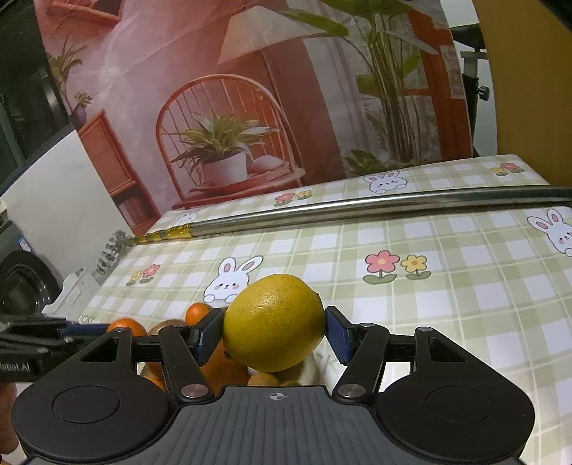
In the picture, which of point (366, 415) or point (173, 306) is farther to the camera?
point (173, 306)

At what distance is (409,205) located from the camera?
1.115 ft

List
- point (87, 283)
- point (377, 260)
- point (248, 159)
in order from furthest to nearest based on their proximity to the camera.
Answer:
point (87, 283) → point (248, 159) → point (377, 260)

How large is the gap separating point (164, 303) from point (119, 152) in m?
0.691

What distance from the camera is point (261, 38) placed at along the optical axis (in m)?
0.513

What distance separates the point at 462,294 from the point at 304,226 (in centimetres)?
26.2

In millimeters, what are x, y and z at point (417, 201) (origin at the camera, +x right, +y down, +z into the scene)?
(200, -70, 334)

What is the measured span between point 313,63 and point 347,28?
0.134 metres

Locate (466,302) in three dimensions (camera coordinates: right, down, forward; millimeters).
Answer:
(190, 51, 212)

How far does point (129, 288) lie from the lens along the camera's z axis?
1.521 ft

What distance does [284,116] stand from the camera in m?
0.648

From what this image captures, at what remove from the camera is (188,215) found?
0.661 meters

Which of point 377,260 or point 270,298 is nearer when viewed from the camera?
point 270,298

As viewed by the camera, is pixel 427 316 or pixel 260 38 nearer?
pixel 427 316

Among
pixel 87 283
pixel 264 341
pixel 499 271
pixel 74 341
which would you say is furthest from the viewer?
pixel 87 283

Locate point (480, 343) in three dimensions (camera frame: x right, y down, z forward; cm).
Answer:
(18.2, 8.2, 17.4)

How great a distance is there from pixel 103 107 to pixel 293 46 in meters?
0.648

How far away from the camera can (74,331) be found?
169mm

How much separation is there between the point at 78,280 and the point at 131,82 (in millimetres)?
969

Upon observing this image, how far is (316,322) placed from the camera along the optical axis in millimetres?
127

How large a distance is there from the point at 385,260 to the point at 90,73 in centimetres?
102.1

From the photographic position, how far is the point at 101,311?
438mm

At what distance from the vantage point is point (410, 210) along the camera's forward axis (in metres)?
0.349
